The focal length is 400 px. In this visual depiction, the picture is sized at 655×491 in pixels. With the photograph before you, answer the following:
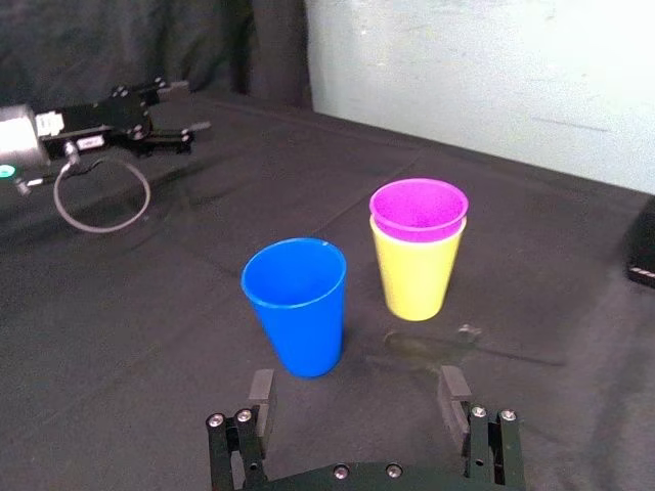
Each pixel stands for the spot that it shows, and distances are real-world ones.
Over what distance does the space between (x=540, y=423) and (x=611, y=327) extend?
0.338 feet

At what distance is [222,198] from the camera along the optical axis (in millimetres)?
494

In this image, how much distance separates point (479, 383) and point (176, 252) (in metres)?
0.310

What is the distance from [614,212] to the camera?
1.292ft

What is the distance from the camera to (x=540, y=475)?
0.714 ft

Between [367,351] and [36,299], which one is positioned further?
[36,299]

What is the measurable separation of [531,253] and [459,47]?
1.776ft

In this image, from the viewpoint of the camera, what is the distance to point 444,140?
861 mm

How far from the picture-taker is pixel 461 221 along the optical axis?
256 mm

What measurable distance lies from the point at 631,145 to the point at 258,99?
2.125 ft

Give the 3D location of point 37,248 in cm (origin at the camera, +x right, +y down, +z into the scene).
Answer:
(-33.0, -0.4, 44.7)

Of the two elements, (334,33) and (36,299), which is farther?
(334,33)

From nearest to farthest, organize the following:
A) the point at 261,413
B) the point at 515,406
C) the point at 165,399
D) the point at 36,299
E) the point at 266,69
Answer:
the point at 261,413
the point at 515,406
the point at 165,399
the point at 36,299
the point at 266,69

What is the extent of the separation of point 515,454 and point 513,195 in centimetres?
35.1

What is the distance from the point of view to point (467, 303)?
1.052 feet

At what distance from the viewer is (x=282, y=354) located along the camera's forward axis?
0.883 feet

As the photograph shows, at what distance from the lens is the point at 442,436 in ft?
0.787

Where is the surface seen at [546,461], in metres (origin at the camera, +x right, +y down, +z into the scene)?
(0.120, 0.117, 0.223)

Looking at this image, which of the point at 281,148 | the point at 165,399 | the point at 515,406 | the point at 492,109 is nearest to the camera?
the point at 515,406

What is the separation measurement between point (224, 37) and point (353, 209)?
614mm

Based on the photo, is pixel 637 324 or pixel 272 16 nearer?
pixel 637 324

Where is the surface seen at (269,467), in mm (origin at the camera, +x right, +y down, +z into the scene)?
(-36, 127, 236)

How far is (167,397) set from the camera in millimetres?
280
